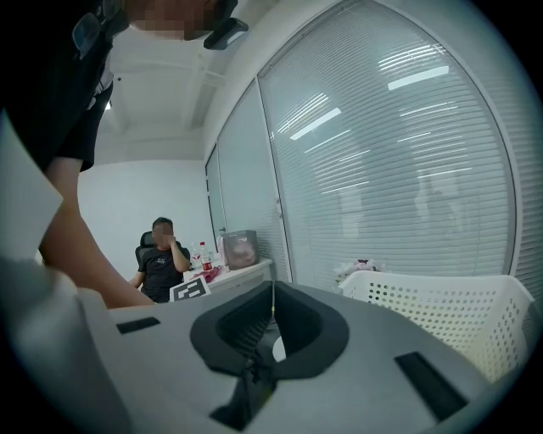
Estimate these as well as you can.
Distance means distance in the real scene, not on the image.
**Based on this photo, what's the distance between point (x=249, y=151) and point (x=202, y=301)?**
Straight line: 1.15 m.

**point (x=172, y=217) or point (x=290, y=120) nearer to camera**
Point (x=290, y=120) sits closer.

**Not the pixel distance, the real one: how far is point (x=172, y=217) from point (x=207, y=131)?**
Straight line: 1.79 m.

**Depth reading at point (x=207, y=131)?**
About 2.11 m from the camera.

**how far away is point (x=184, y=145) from point (x=206, y=149)**
They're about 0.65 m apart.

**Out of point (x=249, y=151) and point (x=202, y=301), which one is the farther away?**
Point (x=249, y=151) lies farther out.

**For this image, determine the depth of point (x=184, y=145).**
It's 2.23 m away.

**Point (x=206, y=149) is how far from the camera?**
It's roughly 2.17 m from the lens.

